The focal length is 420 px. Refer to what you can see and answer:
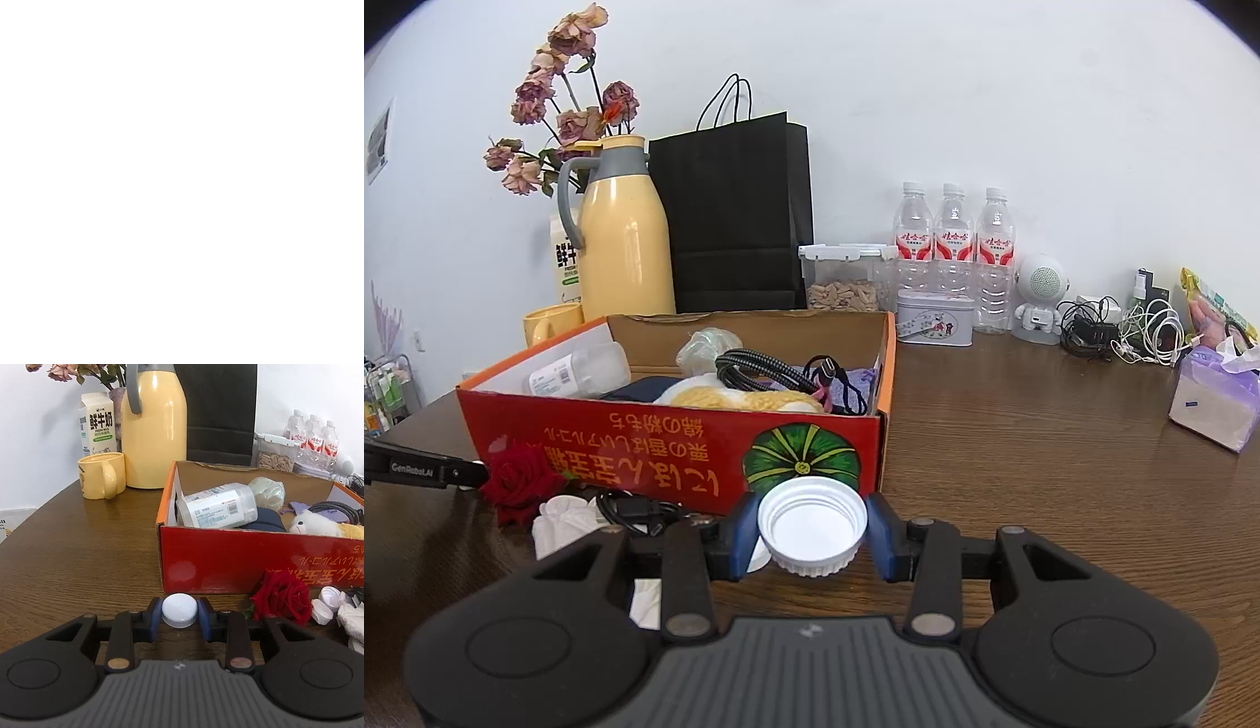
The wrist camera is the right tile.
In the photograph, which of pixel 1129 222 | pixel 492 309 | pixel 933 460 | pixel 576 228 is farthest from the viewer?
pixel 492 309

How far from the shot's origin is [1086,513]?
0.688ft

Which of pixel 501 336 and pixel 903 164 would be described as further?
pixel 501 336

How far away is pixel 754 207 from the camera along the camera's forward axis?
536 millimetres

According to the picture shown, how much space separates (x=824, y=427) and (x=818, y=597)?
78 millimetres

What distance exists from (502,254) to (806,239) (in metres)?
0.835

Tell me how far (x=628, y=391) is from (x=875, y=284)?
0.346 metres

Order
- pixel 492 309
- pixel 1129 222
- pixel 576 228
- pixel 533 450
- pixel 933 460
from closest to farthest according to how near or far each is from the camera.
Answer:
pixel 533 450, pixel 933 460, pixel 576 228, pixel 1129 222, pixel 492 309

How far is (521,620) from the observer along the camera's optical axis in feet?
0.154

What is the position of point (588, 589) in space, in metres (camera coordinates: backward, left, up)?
(-0.061, 0.040, -0.033)

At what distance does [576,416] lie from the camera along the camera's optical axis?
214mm

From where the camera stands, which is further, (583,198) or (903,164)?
(903,164)

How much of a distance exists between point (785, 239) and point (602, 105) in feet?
1.200

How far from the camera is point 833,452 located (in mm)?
192

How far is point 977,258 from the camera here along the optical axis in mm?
550

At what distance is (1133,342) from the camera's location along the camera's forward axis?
49.6 centimetres

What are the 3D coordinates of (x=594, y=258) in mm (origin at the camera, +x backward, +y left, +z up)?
(-468, 286, 190)

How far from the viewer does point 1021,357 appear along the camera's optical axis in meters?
0.491

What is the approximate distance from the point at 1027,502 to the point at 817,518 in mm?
166

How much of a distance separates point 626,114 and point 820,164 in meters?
0.315

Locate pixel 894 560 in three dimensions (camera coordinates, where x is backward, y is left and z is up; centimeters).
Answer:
(-9.2, -1.9, -3.7)

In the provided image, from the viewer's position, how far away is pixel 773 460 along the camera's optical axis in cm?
20.1
